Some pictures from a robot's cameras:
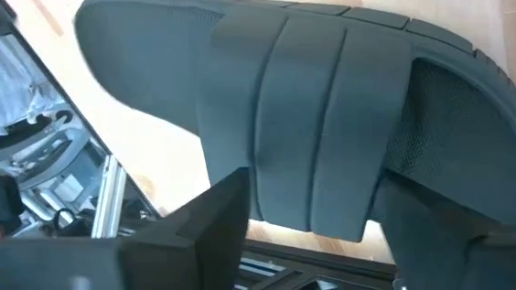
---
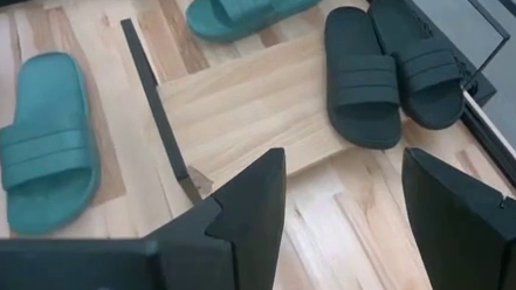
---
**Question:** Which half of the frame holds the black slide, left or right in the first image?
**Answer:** right

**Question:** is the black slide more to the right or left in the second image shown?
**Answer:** right

